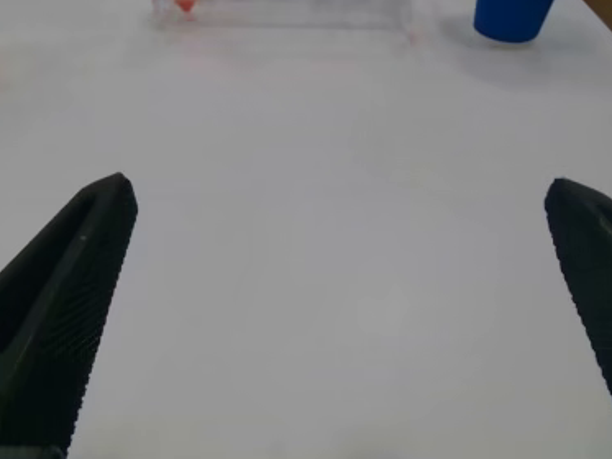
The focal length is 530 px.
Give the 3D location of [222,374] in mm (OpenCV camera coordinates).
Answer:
(-39, 68, 252)

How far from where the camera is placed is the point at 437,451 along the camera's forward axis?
0.754 feet

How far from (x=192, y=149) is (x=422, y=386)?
0.220 metres

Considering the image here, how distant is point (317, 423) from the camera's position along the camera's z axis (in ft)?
0.777

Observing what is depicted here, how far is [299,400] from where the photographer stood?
244 mm

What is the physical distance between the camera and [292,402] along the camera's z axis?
0.243m

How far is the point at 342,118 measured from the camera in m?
0.400

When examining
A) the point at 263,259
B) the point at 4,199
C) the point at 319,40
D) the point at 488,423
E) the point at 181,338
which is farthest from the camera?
the point at 319,40

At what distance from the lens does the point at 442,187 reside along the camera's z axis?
34.8cm

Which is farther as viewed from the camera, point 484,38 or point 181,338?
point 484,38

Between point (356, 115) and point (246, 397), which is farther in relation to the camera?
point (356, 115)

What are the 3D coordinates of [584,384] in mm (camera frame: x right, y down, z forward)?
(132, 73, 253)

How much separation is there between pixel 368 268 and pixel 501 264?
0.250 feet

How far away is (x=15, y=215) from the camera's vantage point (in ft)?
1.051

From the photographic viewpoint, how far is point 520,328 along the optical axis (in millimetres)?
274

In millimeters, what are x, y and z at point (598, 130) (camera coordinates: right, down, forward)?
(219, -74, 397)

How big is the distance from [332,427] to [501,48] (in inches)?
15.46

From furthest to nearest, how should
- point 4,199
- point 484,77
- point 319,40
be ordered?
point 319,40 > point 484,77 > point 4,199

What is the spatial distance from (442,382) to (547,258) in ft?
0.355

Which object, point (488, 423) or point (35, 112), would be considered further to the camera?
point (35, 112)

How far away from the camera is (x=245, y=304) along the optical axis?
28.0 centimetres

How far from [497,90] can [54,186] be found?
0.342 metres

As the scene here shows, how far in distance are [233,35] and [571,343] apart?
15.09 inches
